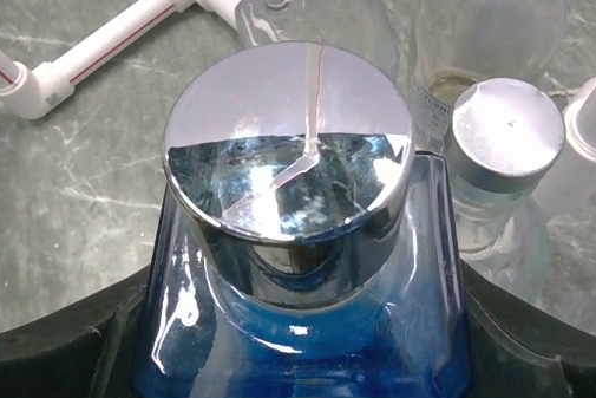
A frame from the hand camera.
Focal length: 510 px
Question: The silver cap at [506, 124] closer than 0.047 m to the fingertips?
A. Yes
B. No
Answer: B

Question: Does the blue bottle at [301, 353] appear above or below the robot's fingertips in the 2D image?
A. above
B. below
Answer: B

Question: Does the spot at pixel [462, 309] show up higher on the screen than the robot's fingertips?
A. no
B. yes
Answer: A

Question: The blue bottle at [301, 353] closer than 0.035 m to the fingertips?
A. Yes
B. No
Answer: B

